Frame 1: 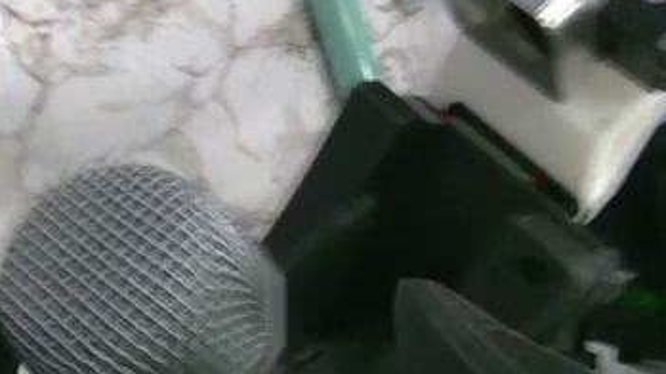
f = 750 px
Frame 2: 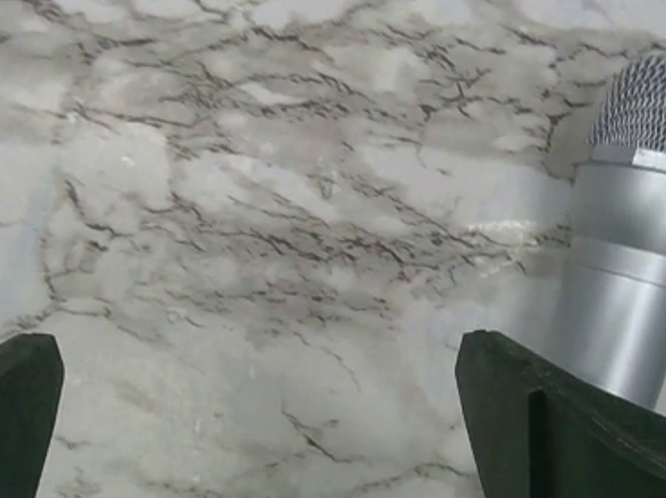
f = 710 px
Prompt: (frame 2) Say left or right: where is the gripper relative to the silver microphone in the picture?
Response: left

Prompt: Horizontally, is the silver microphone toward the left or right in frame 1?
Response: left

